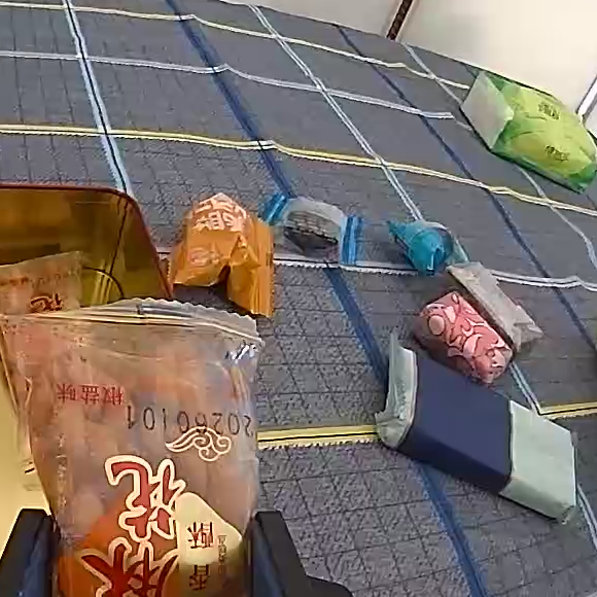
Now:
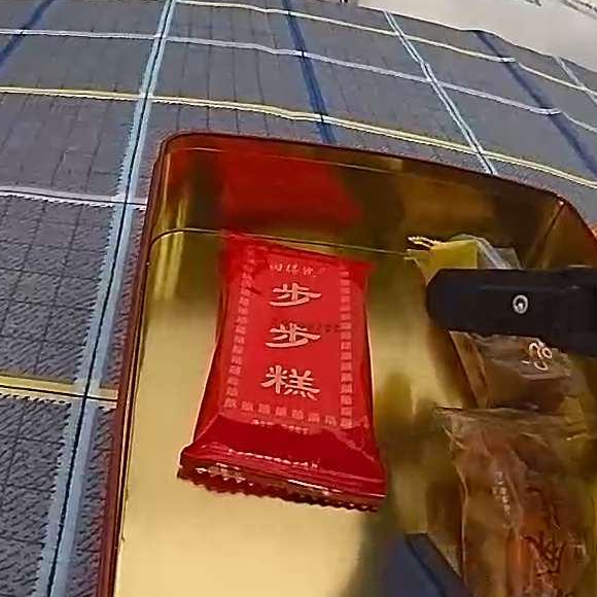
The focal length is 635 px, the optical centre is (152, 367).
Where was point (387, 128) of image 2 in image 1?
[6, 123]
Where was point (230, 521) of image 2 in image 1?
out of view
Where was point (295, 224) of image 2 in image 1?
out of view
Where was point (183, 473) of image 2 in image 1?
out of view
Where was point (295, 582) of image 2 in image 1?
out of view
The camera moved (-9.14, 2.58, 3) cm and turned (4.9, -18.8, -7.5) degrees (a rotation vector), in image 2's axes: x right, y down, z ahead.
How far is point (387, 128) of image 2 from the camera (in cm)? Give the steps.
In image 1: (6, 123)
Lens distortion: too large to triangulate
Depth by eye: about 34.7 cm
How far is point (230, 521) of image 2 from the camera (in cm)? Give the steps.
In image 1: out of view, so can't triangulate
Depth by eye: about 17.9 cm
